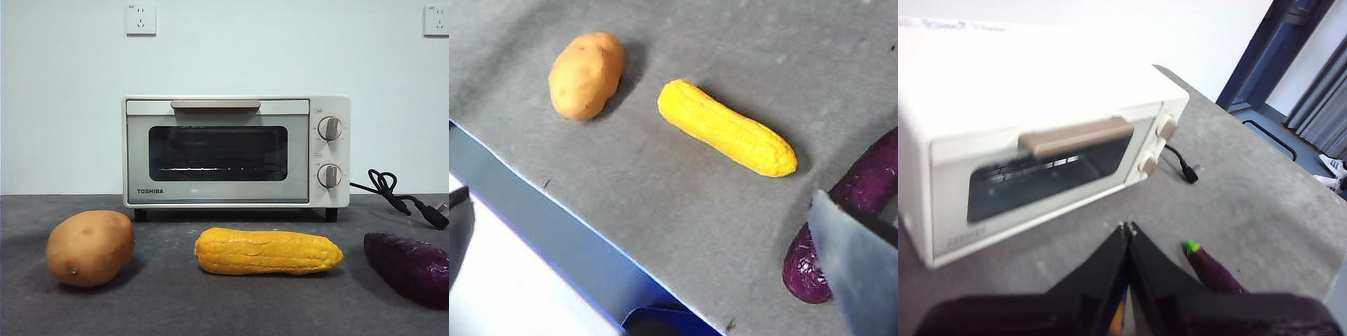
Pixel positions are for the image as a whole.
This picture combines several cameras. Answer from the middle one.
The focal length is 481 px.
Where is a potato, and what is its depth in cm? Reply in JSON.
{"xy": [587, 74], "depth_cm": 44.5}
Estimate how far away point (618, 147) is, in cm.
45.1
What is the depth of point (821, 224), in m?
0.12
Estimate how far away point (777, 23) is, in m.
0.44
